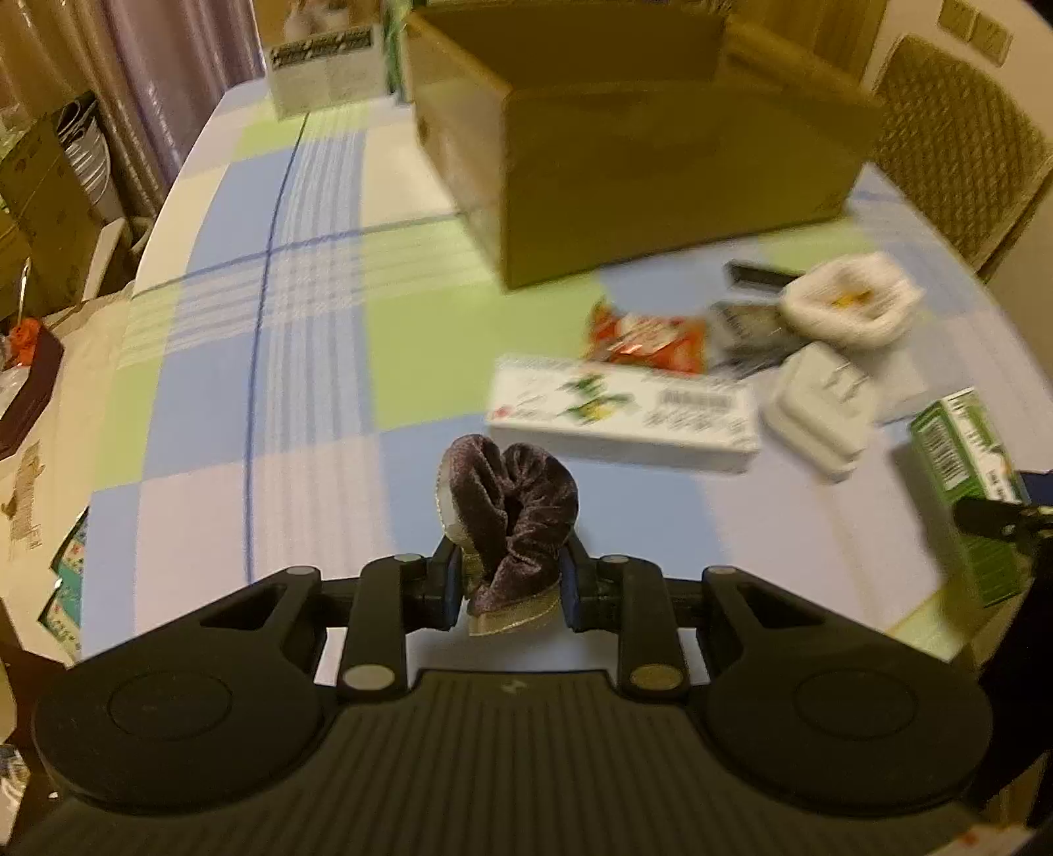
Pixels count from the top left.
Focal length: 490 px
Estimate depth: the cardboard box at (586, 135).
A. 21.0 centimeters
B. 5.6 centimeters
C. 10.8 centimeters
A
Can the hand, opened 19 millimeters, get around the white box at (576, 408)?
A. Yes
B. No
B
